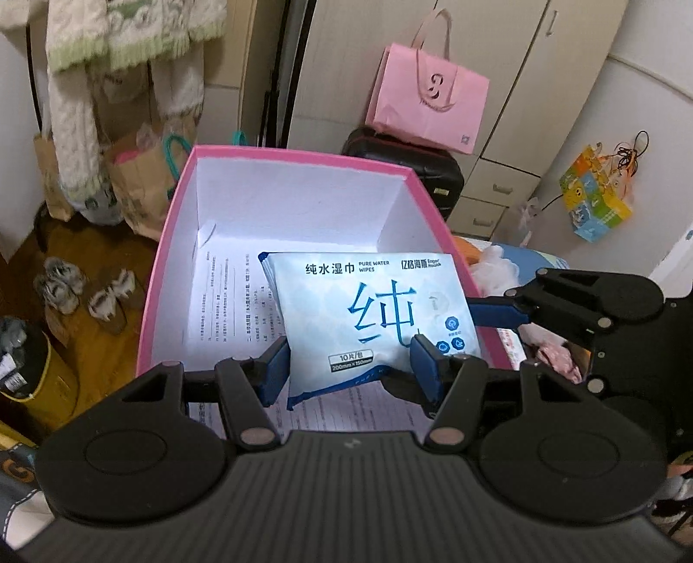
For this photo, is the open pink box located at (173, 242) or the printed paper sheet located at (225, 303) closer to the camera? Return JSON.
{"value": "open pink box"}
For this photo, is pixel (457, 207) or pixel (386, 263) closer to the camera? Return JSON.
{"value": "pixel (386, 263)"}
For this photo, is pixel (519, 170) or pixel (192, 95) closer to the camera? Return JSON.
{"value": "pixel (192, 95)"}
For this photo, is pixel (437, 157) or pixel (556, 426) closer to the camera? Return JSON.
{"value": "pixel (556, 426)"}
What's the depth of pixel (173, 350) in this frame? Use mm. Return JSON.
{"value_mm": 185}
